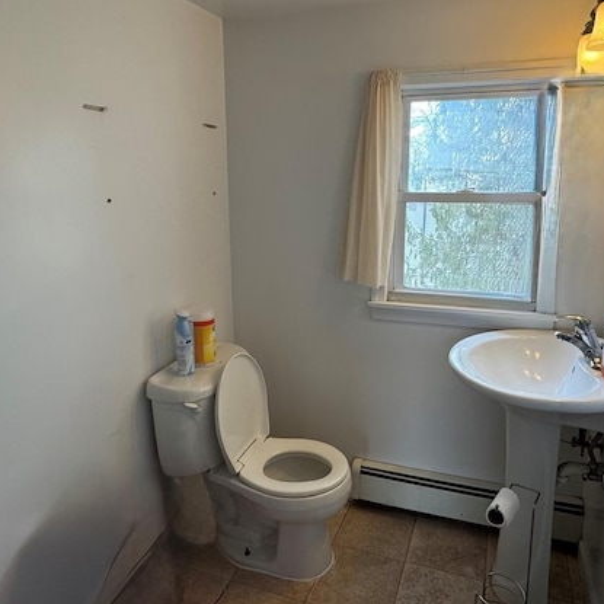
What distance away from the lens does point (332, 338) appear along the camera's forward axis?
2.27 metres

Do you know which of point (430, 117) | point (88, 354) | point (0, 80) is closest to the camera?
point (0, 80)

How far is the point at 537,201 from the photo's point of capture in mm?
1894

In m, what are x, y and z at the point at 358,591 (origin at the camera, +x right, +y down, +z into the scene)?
(0.22, 1.07, 1.90)

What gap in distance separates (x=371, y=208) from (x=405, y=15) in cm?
75

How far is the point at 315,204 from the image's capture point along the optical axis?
7.09ft

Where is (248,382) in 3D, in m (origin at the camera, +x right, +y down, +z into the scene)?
(-0.21, 0.32, 2.06)

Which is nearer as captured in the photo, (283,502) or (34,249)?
(34,249)

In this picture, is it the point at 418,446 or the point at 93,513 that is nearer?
the point at 93,513

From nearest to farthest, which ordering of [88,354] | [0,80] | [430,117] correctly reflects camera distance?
[0,80] < [88,354] < [430,117]

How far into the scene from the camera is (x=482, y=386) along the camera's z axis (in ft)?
4.97

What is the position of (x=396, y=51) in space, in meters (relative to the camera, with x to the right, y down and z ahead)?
(0.37, -0.99, 1.90)

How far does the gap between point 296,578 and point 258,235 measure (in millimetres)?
1415

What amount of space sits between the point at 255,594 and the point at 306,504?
17.0 inches

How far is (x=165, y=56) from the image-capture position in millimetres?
1811

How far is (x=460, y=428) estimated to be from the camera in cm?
213

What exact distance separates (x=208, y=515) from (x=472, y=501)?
111cm

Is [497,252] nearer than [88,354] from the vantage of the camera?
No

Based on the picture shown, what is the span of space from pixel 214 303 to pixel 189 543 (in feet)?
3.25

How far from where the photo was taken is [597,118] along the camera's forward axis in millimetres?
1671

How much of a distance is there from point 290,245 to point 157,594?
57.0 inches

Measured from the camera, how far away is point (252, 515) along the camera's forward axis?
6.53 ft

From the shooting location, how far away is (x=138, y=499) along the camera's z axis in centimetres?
194
